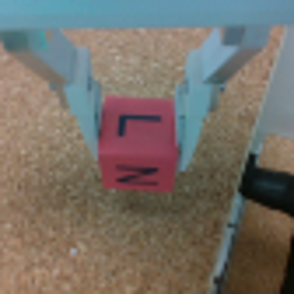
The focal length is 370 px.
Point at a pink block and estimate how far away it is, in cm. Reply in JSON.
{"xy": [138, 148], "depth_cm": 17.3}
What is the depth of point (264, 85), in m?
0.273
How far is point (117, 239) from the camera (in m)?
0.217
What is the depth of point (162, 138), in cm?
17.6
